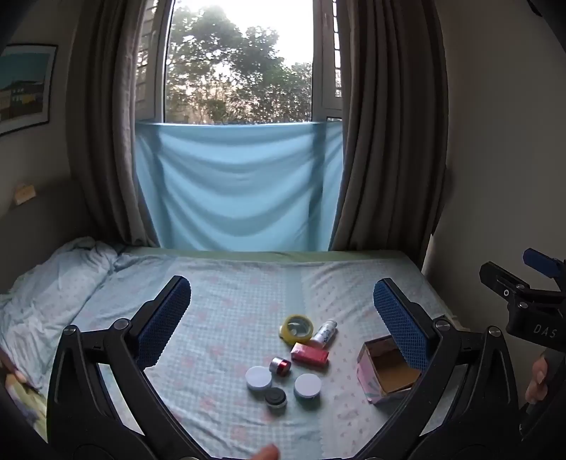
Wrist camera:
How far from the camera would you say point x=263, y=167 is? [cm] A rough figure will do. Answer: Roughly 114cm
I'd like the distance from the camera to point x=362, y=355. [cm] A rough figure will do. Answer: Roughly 49cm
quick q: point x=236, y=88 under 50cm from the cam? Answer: No
